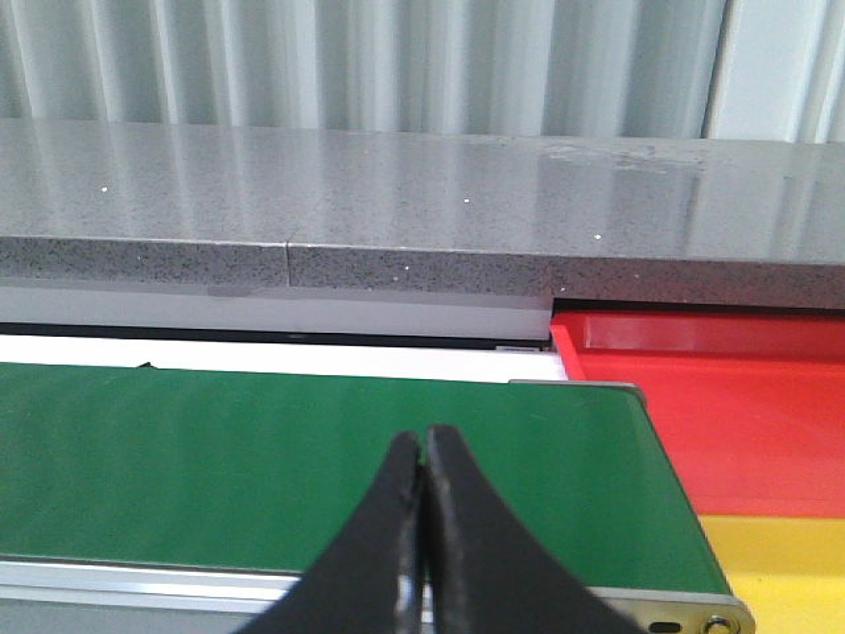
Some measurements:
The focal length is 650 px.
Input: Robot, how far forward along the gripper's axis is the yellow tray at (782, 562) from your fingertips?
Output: approx. 17.3 cm
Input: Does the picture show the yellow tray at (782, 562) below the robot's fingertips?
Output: yes
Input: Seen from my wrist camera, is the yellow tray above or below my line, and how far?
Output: down by 17.3 cm
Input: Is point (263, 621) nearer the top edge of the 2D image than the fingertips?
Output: no
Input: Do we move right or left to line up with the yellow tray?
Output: right
